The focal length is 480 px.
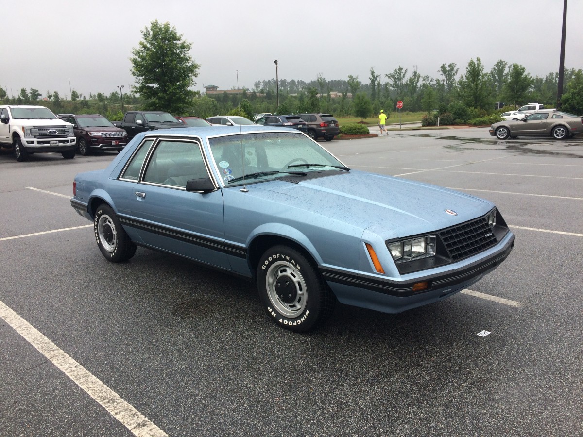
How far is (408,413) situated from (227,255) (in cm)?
193

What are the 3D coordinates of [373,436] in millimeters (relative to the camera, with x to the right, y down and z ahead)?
(425, 1132, 2498)

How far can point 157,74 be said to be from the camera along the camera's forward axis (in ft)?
115

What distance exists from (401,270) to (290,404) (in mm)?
1070

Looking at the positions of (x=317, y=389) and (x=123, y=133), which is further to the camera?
(x=123, y=133)

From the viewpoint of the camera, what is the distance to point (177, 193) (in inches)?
174

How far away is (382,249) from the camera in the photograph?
3062 mm

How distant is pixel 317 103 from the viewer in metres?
55.4

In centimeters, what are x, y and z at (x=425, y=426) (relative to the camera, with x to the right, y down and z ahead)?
(72, 111, 257)

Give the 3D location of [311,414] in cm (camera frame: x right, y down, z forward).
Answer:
(11, 110, 269)

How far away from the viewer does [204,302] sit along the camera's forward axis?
4.34 metres

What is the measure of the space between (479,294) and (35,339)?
12.3 ft

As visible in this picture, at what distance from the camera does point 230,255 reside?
3.96 metres

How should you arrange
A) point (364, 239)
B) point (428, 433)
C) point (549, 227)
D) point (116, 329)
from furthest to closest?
point (549, 227)
point (116, 329)
point (364, 239)
point (428, 433)

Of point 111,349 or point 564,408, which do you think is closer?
point 564,408

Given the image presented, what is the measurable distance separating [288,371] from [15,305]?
2715 mm

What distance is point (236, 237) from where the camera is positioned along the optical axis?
3.87 m

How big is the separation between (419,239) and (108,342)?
2389 millimetres

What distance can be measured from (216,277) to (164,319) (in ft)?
3.68

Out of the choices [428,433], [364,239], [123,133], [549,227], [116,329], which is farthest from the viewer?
[123,133]

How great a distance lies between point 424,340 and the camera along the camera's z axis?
3549 mm

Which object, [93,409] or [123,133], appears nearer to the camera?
[93,409]

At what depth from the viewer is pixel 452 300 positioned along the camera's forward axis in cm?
433
